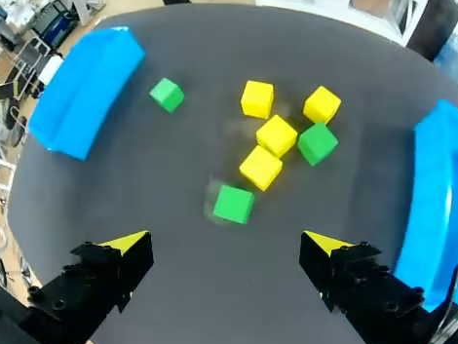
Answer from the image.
Query: Seen from the camera, which is farther off, the plain green cube at (167, 94) or the yellow cube at (260, 167)?
Result: Of the plain green cube at (167, 94) and the yellow cube at (260, 167), the more remote from the camera is the plain green cube.
Query: Looking at the picture, what's the actual width of the yellow cube at (260, 167) in cm?
Result: The yellow cube at (260, 167) is roughly 3.1cm across.
